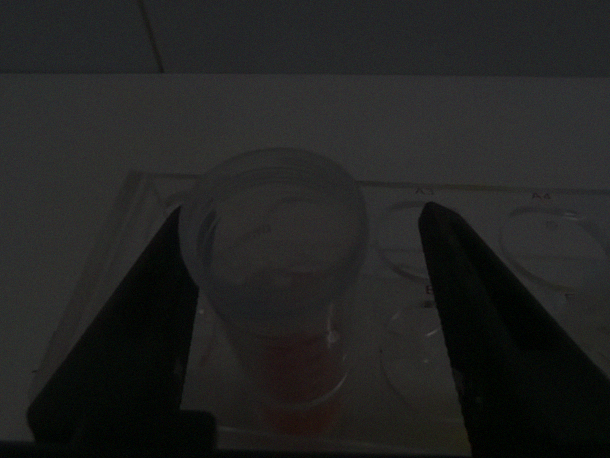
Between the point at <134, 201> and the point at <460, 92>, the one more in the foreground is the point at <134, 201>.
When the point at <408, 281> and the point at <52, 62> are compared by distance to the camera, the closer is the point at <408, 281>.
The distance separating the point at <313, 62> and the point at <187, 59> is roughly nine centimetres.
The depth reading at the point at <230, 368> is eighteen centimetres.
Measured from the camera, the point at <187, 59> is thirty centimetres away.
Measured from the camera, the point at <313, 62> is thirty centimetres away.
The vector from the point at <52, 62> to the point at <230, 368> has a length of twenty-eight centimetres.
